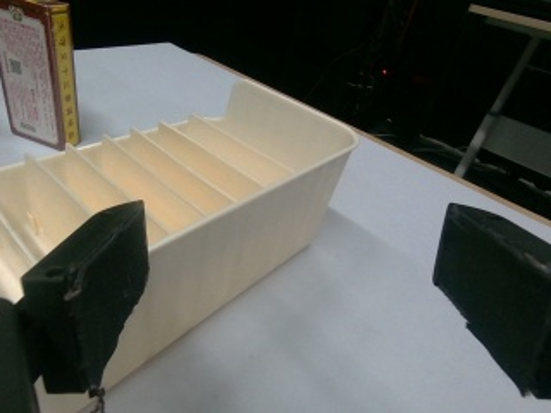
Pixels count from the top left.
The range from the camera to the spot at 247,296 is 0.242 m.
Looking at the spot at 513,181 and the spot at 52,88, the camera sits closer to the spot at 52,88.
The camera is separated from the spot at 228,184 by 0.266 m.
Taking depth into account, the spot at 228,184 and the spot at 513,181 are 2.109 m apart.
Looking through the camera, the spot at 532,18 is about 1.130 m away.
The distance from the camera to the spot at 324,104 is 1.914 m.
The image puts the spot at 374,38 at a depth of 1.701 m.
